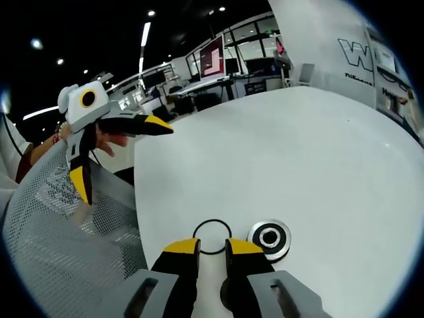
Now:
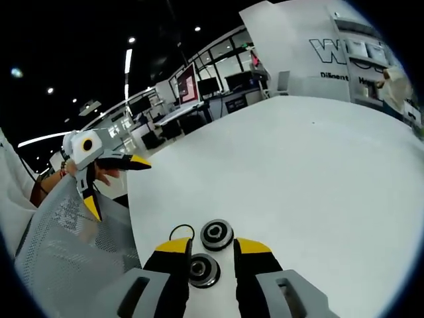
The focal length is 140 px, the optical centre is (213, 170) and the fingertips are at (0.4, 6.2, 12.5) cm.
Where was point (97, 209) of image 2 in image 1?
[85, 184]
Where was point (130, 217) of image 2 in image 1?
[135, 199]
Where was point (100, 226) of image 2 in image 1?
[95, 209]
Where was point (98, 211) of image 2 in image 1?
[87, 188]
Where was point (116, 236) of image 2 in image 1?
[116, 221]
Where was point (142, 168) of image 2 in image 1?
[159, 133]
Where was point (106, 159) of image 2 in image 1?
[112, 120]
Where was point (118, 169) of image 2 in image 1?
[127, 134]
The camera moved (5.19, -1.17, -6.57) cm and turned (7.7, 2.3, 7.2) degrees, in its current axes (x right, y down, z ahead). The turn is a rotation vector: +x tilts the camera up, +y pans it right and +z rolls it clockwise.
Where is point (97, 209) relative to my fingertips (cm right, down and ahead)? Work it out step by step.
Same point in image 1: (85, 184)
Lens distortion: too large to triangulate
Estimated depth ≈ 15.9 cm
Right of the camera ≈ -18.3 cm
Down from the camera ≈ 6.0 cm
From the fingertips = (right, down, depth) - fingertips = (-18.3, 6.0, 15.9) - (0.4, 6.2, 12.5) = (-18.7, -0.2, 3.4) cm
Between the fingers? no
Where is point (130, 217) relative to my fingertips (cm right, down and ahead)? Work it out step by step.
Same point in image 1: (135, 199)
Lens distortion: too large to triangulate
Estimated depth ≈ 26.9 cm
Right of the camera ≈ -18.8 cm
Down from the camera ≈ 10.7 cm
From the fingertips = (right, down, depth) - fingertips = (-18.8, 10.7, 26.9) - (0.4, 6.2, 12.5) = (-19.2, 4.5, 14.4) cm
Between the fingers? no
